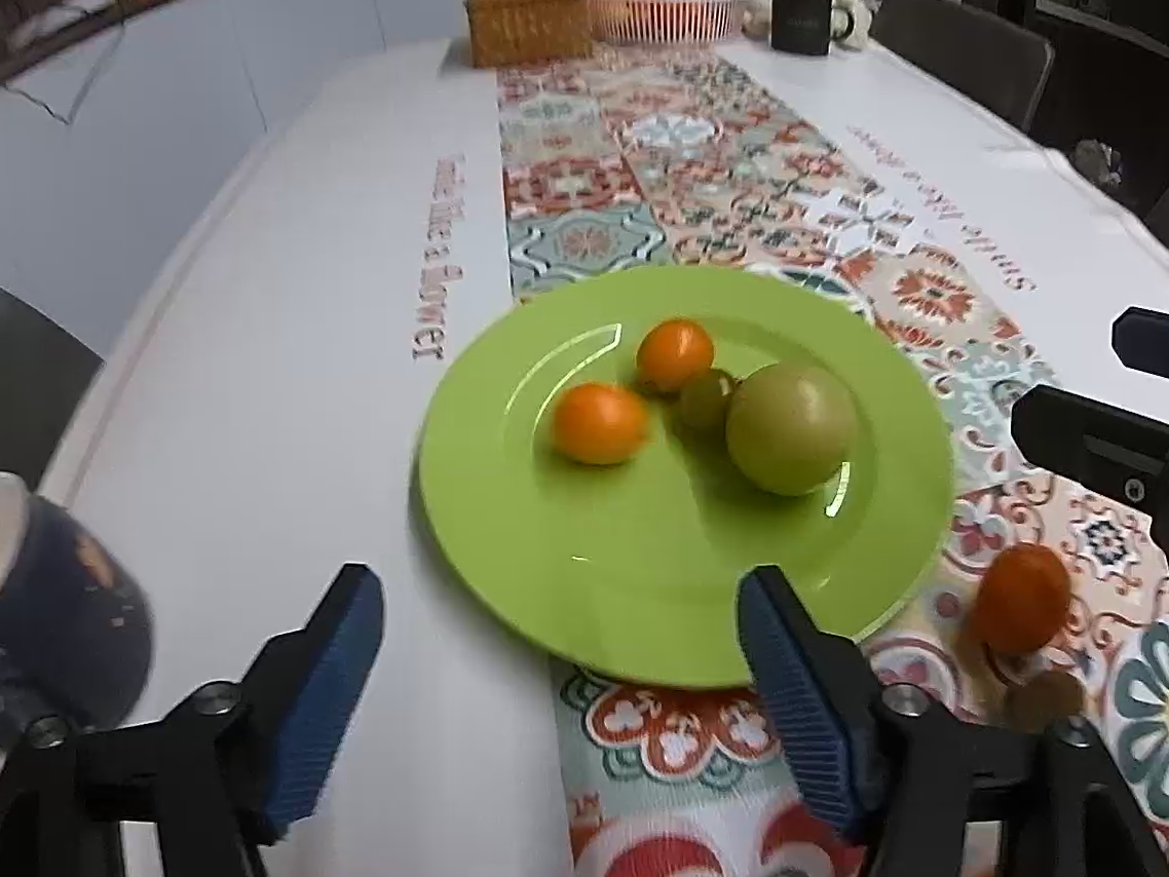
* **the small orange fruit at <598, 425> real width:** 1.5 in
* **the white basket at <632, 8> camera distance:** 29.0 in
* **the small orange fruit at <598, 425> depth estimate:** 9.6 in
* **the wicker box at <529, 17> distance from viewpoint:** 27.1 in
